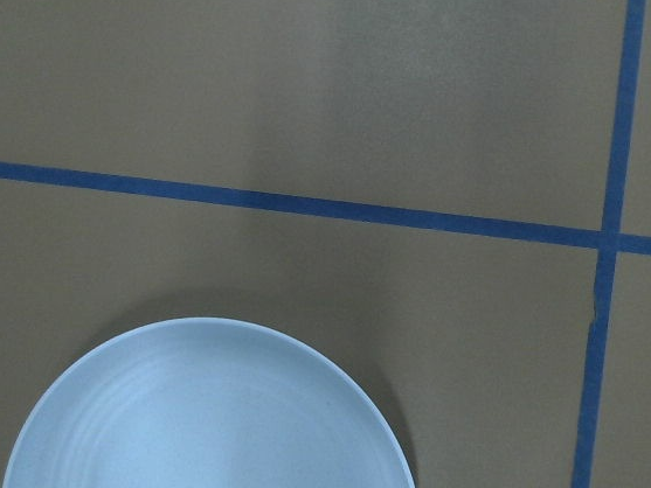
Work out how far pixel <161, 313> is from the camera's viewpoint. About 32.0 centimetres
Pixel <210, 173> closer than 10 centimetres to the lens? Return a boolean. False
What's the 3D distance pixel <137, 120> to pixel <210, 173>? About 5.5 centimetres
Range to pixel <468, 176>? About 30.4 centimetres
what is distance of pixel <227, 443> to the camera About 31.1 centimetres
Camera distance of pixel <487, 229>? About 30.2 centimetres
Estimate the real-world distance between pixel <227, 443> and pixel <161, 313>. About 8.4 centimetres
